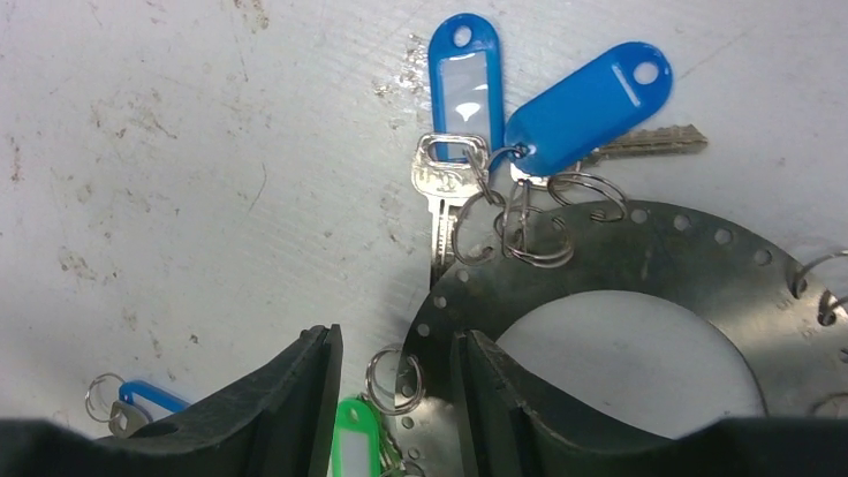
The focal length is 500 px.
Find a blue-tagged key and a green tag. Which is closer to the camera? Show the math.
Blue-tagged key: at (613, 92), depth ≈ 13.8 cm
Green tag: at (355, 426), depth ≈ 18.4 cm
Depths: 13.8 < 18.4
Closer: blue-tagged key
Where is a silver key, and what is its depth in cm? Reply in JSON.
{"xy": [443, 179], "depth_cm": 15.8}
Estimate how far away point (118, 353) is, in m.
0.217
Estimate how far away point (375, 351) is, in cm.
18.0
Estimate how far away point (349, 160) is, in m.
0.169
